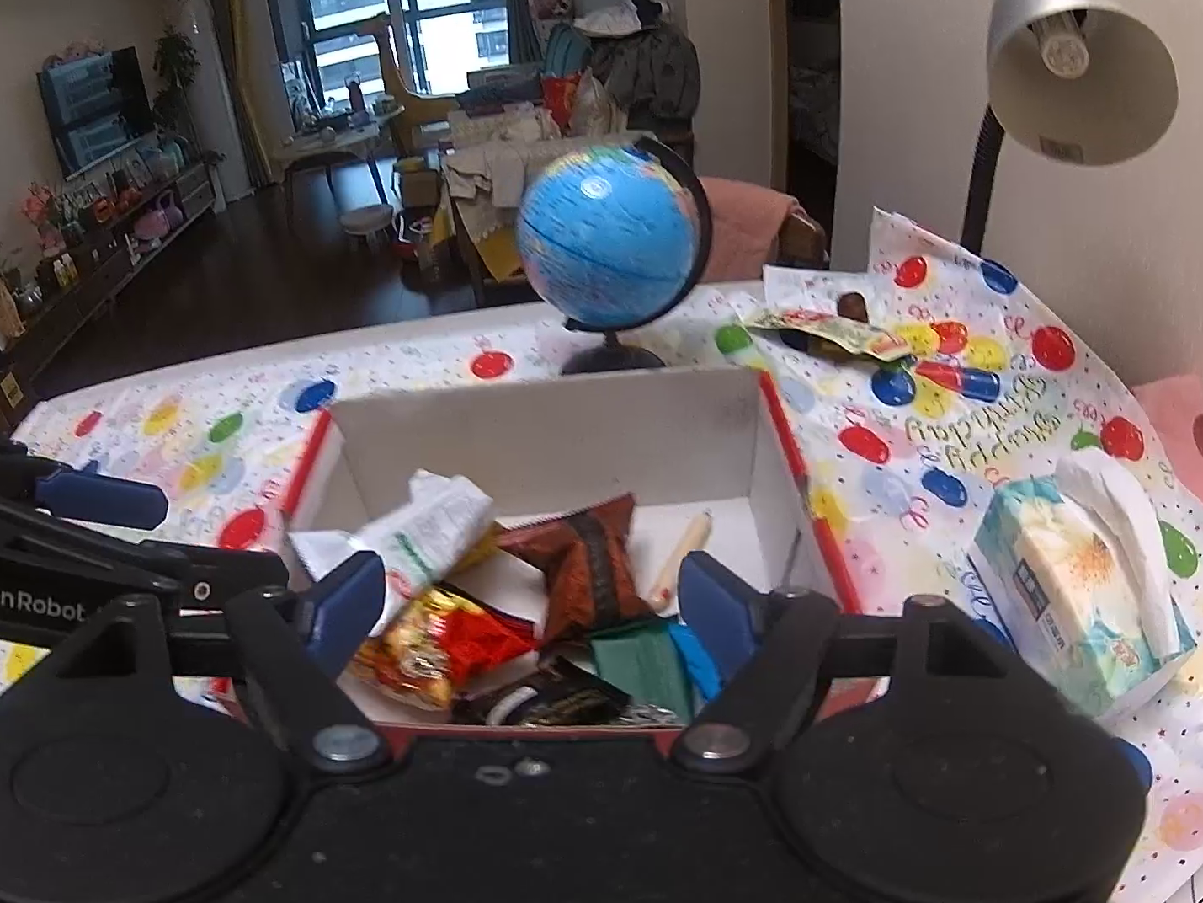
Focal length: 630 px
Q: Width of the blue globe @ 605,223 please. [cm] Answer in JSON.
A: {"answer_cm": 13.5}
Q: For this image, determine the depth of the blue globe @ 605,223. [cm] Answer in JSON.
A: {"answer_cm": 40.6}
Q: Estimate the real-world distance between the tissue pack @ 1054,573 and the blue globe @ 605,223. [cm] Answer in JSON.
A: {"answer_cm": 35.5}
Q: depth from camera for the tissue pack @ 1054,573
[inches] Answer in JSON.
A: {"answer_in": 9.6}
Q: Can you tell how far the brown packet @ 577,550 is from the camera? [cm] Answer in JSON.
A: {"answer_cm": 33.3}
